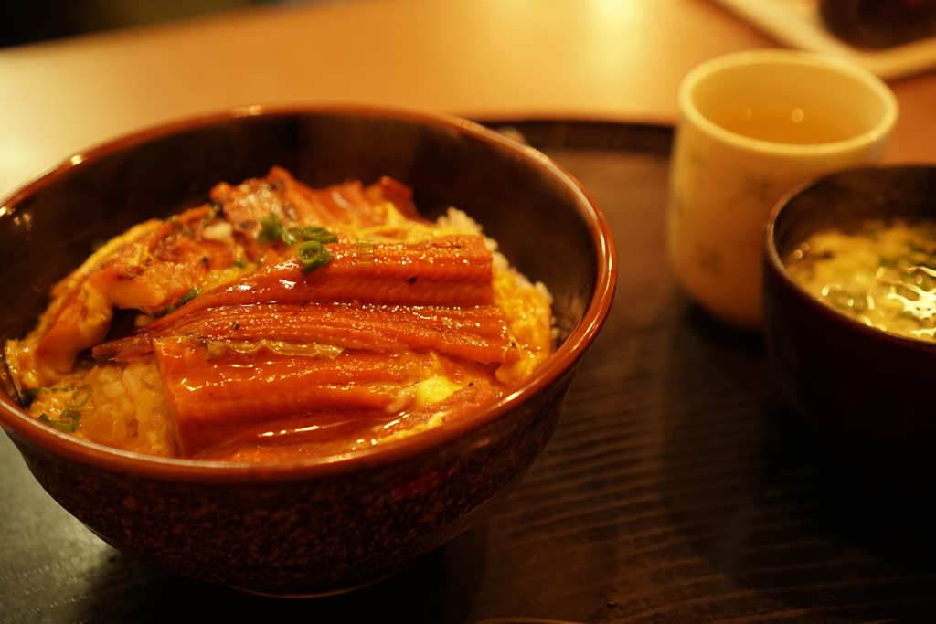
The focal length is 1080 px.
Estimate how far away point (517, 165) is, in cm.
29.9
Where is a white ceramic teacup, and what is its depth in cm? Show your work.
Position in the image: (759, 159)
Edge pixels: (684, 285), (824, 58)
Span in pixels = sqrt((824 - 684)^2 + (285 - 58)^2) = 267 px
True span: about 8.5 cm
Distance = focal length * true span / span in pixels = 1080 * 8.5 / 267 = 34.4 cm
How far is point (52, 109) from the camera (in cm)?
45.2
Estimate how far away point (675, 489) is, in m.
0.29
